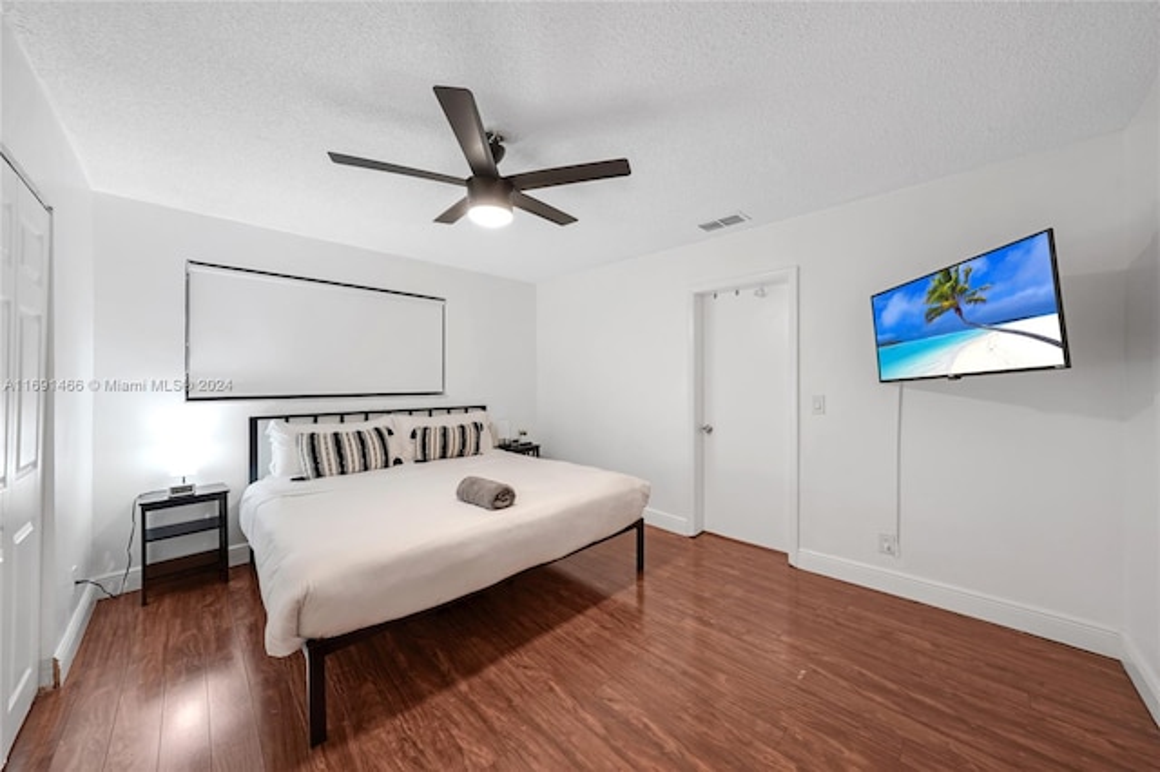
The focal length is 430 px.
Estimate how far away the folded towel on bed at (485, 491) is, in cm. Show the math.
Edges: (457, 486), (515, 502)
True size ~ 33.5 cm
Apparent size = sqrt((515 - 457)**2 + (502 - 486)**2) = 60 px
Depth = focal length * true size / apparent size = 430 * 33.5 / 60 = 240.1 cm
